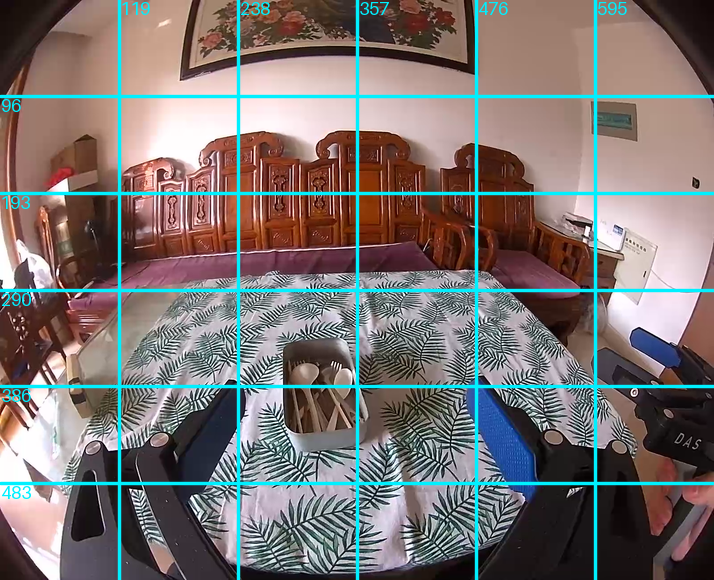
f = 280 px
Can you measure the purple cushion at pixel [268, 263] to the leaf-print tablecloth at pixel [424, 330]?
Approximately 2.9 ft.
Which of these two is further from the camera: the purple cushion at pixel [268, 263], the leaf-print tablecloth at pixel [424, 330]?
The purple cushion sits farther back.
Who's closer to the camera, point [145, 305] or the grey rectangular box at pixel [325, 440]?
The grey rectangular box at pixel [325, 440], it seems.
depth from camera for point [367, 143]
Looks like 4.3 ft.
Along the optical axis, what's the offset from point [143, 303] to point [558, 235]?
Point [558, 235] sits 1.8 ft further back.
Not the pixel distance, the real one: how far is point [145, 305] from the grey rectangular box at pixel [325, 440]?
About 2.5 ft, straight-line.
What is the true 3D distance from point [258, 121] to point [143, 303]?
That's roughly 3.8 ft.
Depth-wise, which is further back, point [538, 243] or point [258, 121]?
The farther one is point [538, 243].
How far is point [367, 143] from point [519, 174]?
roughly 3.3 ft
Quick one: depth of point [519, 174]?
It's 4.6 ft away.
